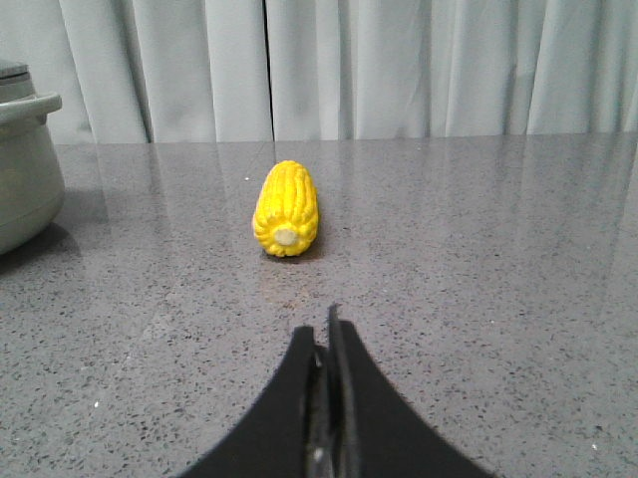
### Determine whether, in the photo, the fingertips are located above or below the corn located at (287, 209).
below

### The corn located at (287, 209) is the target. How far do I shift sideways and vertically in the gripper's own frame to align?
left 2.6 centimetres; down 4.6 centimetres

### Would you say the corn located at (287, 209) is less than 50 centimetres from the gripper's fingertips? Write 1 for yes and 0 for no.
1

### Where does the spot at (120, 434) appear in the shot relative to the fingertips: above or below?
below

